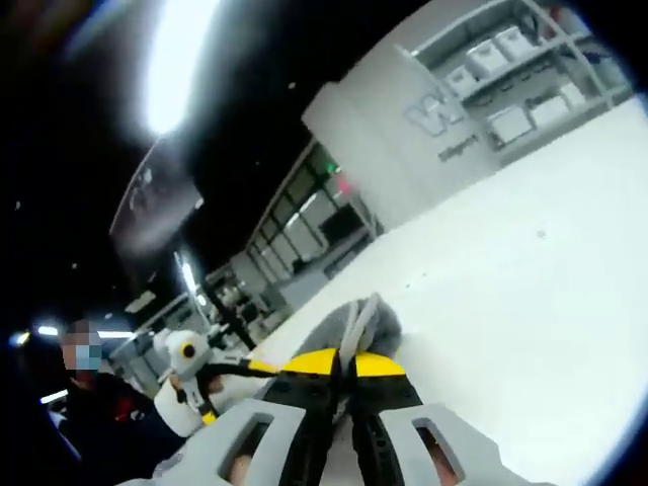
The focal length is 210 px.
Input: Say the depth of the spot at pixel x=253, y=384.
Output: 34.1 cm
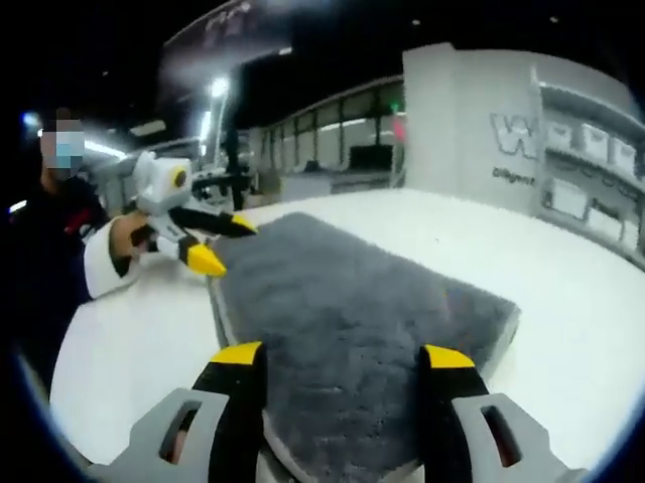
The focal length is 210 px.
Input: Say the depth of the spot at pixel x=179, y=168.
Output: 19.7 cm
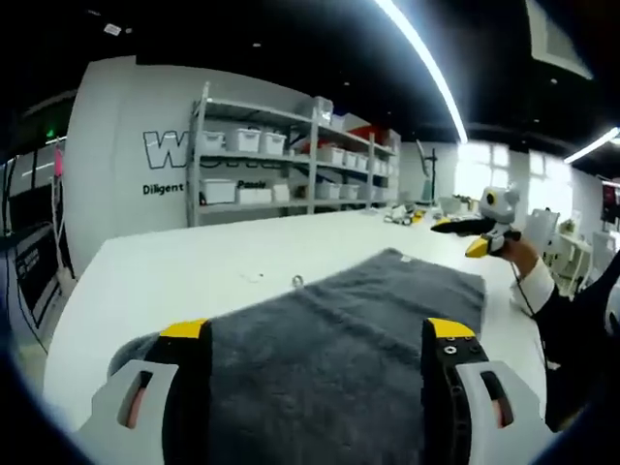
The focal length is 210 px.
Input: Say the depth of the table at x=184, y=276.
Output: 38.5 cm
